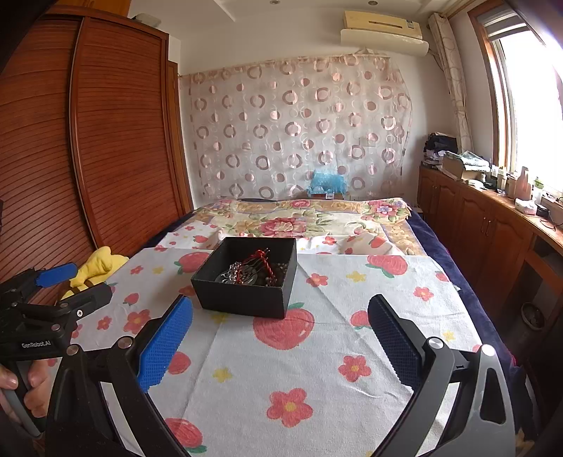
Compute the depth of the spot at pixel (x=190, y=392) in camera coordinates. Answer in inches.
Depth: 6.9 inches.

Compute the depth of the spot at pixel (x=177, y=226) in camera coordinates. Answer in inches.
Depth: 46.2 inches.

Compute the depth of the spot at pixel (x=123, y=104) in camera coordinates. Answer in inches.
Depth: 28.9 inches.

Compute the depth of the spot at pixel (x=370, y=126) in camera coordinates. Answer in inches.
Depth: 68.2 inches.

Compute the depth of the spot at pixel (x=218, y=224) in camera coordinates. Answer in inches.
Depth: 48.8 inches.

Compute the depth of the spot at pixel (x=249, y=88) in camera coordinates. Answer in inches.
Depth: 69.0 inches.

